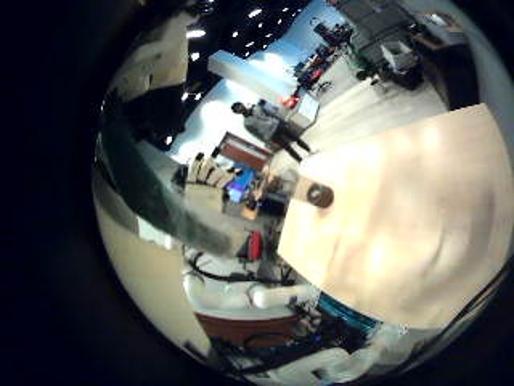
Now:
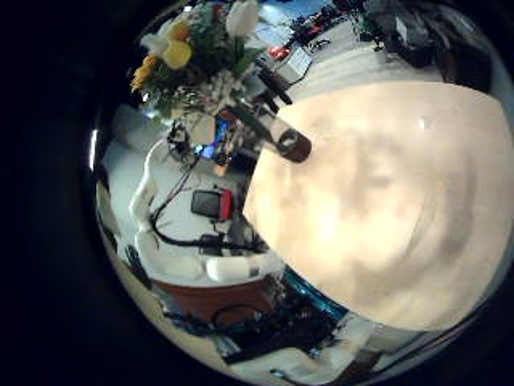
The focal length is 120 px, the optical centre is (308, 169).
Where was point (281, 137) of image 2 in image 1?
[309, 190]
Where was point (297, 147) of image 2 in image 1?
[323, 196]
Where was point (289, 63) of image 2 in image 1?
[300, 110]
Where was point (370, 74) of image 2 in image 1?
[373, 109]
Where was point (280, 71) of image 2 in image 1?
[293, 119]
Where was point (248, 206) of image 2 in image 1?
[283, 246]
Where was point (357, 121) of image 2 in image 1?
[366, 169]
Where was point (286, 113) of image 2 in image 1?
[308, 165]
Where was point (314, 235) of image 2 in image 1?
[344, 263]
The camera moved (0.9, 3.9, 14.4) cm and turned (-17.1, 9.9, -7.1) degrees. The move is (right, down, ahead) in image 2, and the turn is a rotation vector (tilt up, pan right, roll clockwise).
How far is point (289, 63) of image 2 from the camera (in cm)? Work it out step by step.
Match in image 1: (300, 110)
Lens distortion: too large to triangulate
Depth ≈ 193.8 cm
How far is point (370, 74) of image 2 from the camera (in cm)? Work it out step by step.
Match in image 1: (373, 109)
Lens distortion: too large to triangulate
Depth ≈ 121.5 cm
